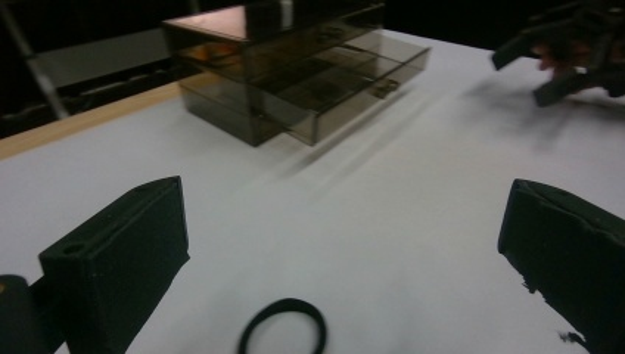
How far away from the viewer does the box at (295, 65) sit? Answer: 32.9 cm
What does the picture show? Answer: A robot gripper's view of a white tabletop with a translucent drawer box that has an open drawer.
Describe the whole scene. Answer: A smoky translucent box with an open drawer sits on a white table, with dark gripper fingers at the left and right edges of the view. A black curved object, like a loop, lies at the bottom between the fingers. Another dark gripper-like object is at the upper right, and the background is mostly dark.
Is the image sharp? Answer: No, it's somewhat blurry.
